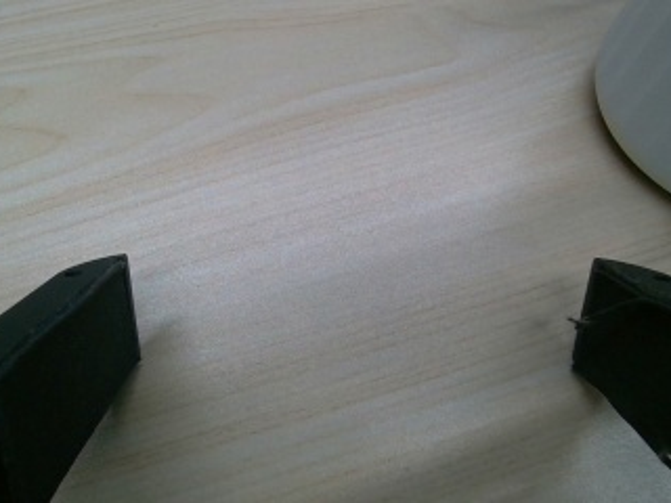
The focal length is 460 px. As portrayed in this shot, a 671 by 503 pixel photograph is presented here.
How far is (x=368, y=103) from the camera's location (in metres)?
0.132

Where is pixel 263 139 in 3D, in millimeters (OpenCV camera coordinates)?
(-20, -31, 125)

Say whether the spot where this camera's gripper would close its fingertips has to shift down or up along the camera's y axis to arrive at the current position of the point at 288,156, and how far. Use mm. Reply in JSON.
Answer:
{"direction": "up", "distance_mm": 33}

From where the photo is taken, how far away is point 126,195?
0.380 feet

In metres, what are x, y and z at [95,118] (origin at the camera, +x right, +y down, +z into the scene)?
(-0.068, -0.038, 0.126)

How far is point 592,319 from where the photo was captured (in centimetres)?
8.5

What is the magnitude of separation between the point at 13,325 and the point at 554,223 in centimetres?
11.7

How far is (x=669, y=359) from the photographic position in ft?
0.236

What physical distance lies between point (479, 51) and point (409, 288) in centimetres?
8.2

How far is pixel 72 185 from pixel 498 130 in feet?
0.383

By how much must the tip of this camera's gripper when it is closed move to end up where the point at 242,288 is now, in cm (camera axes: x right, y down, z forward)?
(-2.6, 0.1, -0.7)

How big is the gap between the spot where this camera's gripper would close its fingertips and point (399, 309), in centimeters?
1.4

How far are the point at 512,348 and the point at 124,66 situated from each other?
0.437ft

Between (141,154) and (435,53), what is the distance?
9.2 centimetres

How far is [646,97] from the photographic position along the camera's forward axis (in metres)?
0.114

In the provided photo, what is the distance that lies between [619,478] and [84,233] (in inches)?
5.19

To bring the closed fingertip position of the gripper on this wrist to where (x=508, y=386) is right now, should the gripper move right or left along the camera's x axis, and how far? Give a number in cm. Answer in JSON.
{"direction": "right", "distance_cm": 3.4}

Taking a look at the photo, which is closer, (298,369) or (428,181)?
(298,369)

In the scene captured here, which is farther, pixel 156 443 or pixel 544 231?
pixel 544 231

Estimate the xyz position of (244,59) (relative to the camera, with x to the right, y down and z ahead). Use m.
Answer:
(-0.028, -0.058, 0.137)

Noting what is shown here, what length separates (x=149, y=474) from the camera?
9.0 cm

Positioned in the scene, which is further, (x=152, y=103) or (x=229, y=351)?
(x=152, y=103)

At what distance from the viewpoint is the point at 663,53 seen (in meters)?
0.107

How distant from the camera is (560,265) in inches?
4.47

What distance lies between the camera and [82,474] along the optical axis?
0.090 metres
